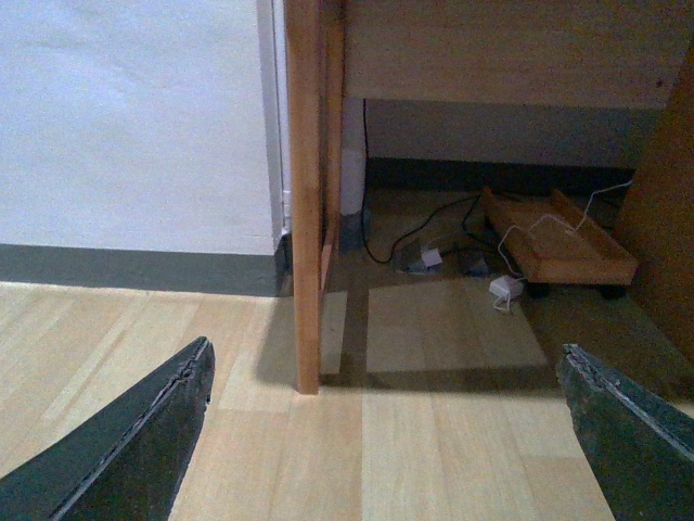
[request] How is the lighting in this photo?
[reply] Dim, with shadow under the desk
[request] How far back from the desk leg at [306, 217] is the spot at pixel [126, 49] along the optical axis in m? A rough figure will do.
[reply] Approximately 0.17 m
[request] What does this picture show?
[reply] It shows the space under a wooden desk on a pale wood floor, with cables and a low wooden tray near the wall, and two dark gripper fingers at the bottom edges.
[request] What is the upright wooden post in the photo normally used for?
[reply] Holding up the desk or table
